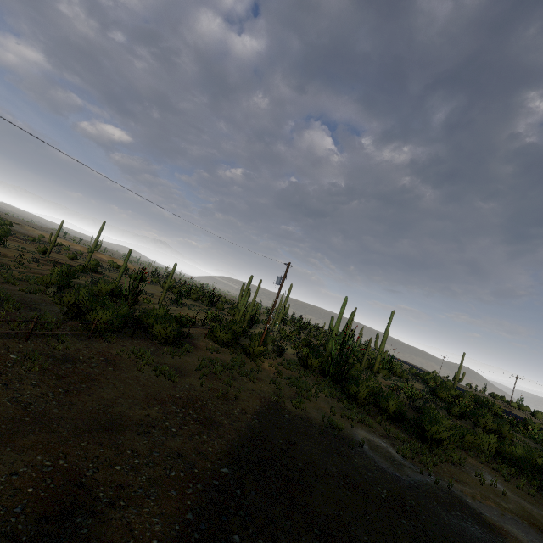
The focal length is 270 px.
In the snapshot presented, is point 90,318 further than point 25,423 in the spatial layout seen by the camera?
Yes

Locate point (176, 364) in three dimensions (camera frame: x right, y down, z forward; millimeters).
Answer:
(-4753, 4668, 13641)

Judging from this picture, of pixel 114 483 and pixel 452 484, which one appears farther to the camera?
pixel 452 484

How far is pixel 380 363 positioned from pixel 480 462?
116 ft

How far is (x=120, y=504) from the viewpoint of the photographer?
491 centimetres

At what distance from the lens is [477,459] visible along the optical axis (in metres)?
17.0

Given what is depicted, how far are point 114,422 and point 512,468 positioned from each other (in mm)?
21964

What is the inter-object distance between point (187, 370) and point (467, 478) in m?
14.5

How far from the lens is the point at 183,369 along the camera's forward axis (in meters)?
13.4

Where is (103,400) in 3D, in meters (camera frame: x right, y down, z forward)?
(-5.06, 3.89, 8.16)

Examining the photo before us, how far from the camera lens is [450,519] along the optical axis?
8766 millimetres

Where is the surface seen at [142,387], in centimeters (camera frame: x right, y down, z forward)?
(-475, 425, 996)

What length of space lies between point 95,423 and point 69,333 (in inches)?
274

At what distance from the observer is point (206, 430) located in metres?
8.71

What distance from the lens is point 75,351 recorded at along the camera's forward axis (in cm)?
1064

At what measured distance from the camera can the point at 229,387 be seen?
12.4 m

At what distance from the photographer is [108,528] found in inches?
173

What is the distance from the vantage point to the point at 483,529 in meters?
8.95

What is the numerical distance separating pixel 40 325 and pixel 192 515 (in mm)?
11215

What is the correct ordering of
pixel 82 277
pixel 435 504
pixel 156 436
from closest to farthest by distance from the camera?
pixel 156 436
pixel 435 504
pixel 82 277

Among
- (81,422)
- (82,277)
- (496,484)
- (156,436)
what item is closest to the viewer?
(81,422)

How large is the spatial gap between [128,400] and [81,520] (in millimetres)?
4605

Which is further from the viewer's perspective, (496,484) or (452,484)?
(496,484)
